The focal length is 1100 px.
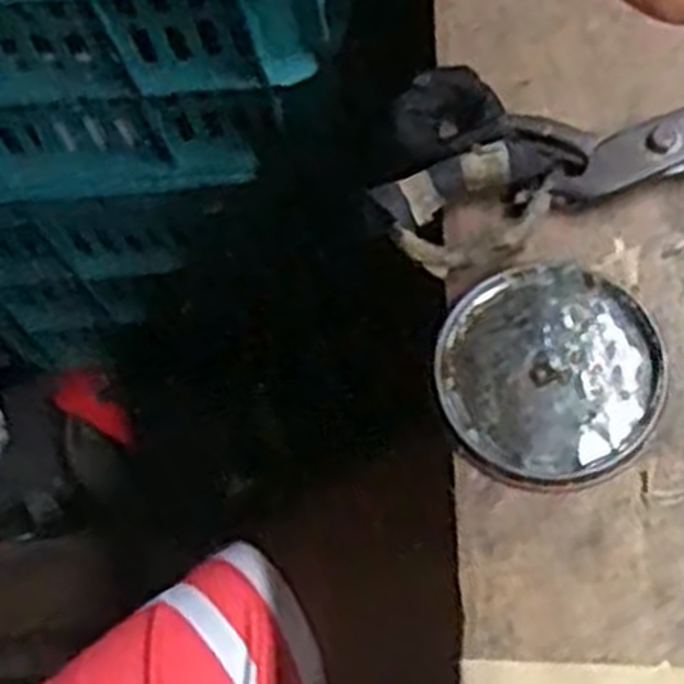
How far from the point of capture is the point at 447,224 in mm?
477

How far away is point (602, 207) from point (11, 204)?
0.434 metres

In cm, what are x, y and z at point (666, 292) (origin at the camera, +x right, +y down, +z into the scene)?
(13.7, -2.1, 45.2)

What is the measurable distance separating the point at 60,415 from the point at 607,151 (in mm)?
626

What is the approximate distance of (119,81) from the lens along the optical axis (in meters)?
0.660

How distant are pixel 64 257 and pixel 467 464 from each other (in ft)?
1.619

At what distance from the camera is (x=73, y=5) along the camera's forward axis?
599 mm

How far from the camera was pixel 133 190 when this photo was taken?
29.39 inches

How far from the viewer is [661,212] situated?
18.39 inches

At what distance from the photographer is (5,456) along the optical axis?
3.186ft

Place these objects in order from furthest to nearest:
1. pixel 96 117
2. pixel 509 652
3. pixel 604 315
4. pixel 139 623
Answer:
pixel 96 117 > pixel 139 623 > pixel 604 315 > pixel 509 652

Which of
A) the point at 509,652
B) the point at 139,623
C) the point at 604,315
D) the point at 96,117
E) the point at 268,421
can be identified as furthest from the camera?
the point at 268,421

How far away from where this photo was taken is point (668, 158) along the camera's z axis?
456 mm

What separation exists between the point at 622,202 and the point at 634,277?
36mm

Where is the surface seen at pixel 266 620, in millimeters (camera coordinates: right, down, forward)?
(-38, 147, 584)

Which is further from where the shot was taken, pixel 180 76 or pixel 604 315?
pixel 180 76

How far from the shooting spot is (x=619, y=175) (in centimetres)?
46.0

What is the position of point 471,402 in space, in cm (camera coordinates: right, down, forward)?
(5.2, 2.4, 43.9)

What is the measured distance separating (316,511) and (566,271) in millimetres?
514

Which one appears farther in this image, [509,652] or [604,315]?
[604,315]

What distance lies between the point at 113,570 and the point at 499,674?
23.24 inches

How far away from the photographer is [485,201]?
0.474m
